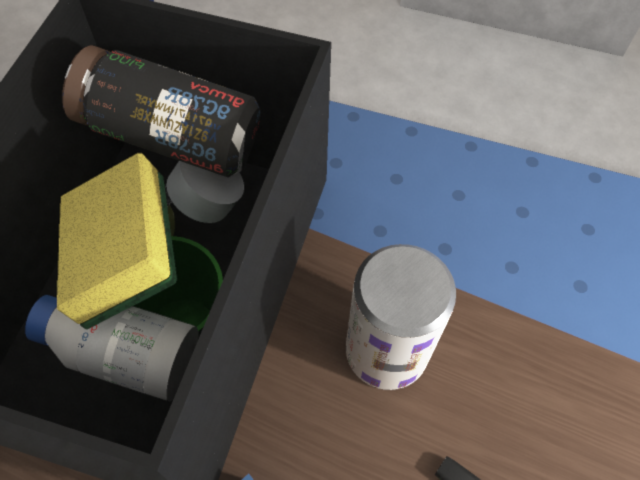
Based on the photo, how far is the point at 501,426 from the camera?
499 mm

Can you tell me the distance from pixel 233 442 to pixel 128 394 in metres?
0.090

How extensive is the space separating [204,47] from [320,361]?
258 mm

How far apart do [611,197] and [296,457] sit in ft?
1.208

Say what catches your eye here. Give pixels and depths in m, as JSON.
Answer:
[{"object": "can", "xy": [397, 314], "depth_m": 0.411}, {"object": "cylinder", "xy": [203, 192], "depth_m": 0.477}]

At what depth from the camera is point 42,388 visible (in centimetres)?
50.6

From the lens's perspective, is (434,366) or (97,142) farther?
(97,142)

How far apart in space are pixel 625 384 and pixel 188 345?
342 millimetres

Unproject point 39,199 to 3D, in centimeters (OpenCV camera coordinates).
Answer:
(-21.7, -3.1, 50.7)

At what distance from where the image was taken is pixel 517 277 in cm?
56.3

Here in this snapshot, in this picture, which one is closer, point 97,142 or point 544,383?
point 544,383

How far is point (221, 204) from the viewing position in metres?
0.481

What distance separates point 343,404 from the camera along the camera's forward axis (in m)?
0.506

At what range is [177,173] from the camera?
0.480 m

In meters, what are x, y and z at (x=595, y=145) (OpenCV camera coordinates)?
(0.663, -0.228, 1.581)

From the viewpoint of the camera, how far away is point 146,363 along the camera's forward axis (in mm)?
388

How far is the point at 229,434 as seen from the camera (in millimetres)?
472
